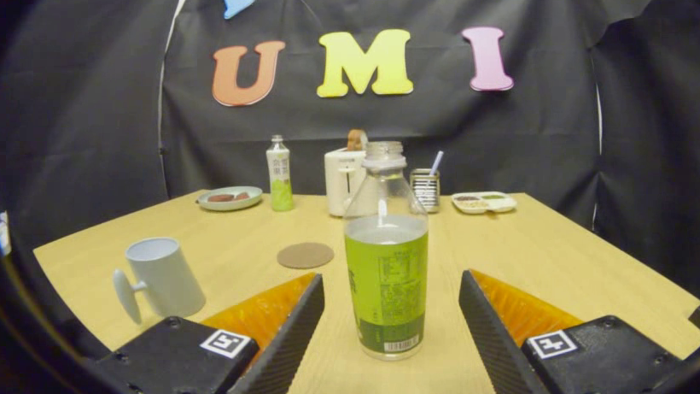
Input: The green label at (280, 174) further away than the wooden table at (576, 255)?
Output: yes
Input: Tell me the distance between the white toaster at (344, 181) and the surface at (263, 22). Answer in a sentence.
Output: The distance of the white toaster at (344, 181) from the surface at (263, 22) is about 890 millimeters.
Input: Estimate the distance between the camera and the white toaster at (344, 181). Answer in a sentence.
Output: From where the picture was taken, the white toaster at (344, 181) is about 628 millimeters away.
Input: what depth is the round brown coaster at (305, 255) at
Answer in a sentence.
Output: The round brown coaster at (305, 255) is at a depth of 456 millimeters.
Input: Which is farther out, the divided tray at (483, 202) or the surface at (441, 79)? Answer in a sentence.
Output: Between the divided tray at (483, 202) and the surface at (441, 79), the greater distance from the camera belongs to the surface at (441, 79).
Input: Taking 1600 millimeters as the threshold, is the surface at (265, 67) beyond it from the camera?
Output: no
